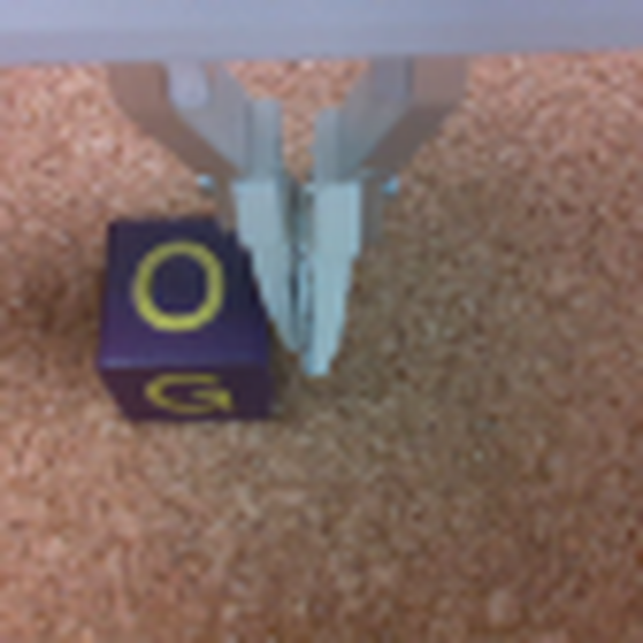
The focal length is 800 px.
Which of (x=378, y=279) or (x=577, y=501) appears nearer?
(x=577, y=501)

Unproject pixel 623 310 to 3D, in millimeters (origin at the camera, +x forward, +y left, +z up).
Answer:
(208, -76, 3)

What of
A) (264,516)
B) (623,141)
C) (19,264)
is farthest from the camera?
(623,141)

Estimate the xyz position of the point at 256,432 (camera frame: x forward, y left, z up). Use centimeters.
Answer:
(19.2, 1.7, -2.6)

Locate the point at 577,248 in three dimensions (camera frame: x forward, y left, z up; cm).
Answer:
(21.6, -6.6, 2.0)

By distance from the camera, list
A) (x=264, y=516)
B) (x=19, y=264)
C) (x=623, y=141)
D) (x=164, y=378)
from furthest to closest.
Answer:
(x=623, y=141) → (x=19, y=264) → (x=264, y=516) → (x=164, y=378)

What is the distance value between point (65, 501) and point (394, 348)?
8.6 cm

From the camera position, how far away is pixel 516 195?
223 millimetres

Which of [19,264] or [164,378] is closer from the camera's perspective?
[164,378]

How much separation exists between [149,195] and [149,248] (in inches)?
2.41

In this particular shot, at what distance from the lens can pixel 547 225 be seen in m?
0.219

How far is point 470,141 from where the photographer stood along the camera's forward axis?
0.231 metres

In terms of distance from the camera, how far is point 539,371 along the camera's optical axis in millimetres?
200

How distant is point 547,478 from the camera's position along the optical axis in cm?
18.8

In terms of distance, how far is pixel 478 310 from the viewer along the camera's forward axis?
0.207 metres

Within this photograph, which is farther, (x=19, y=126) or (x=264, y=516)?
(x=19, y=126)

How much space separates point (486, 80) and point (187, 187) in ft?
0.309

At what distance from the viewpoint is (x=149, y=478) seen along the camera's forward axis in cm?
18.7

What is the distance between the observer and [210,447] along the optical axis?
19.0cm

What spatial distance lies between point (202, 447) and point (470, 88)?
5.18 inches

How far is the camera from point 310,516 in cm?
18.3

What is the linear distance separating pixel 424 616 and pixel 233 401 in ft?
0.204

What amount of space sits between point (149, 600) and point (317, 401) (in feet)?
0.191
